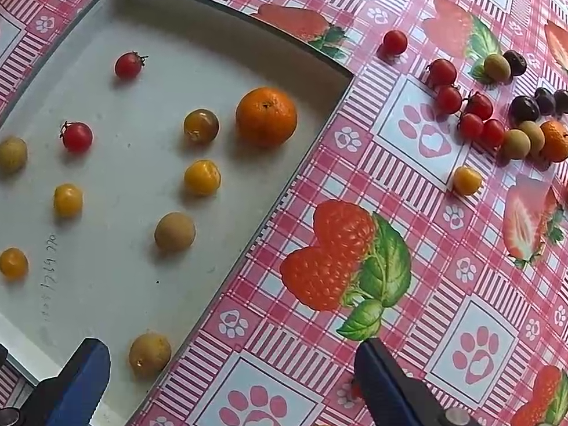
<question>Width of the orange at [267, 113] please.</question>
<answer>about 3.8 centimeters</answer>
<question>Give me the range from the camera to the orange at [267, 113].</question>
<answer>about 20.4 centimeters</answer>
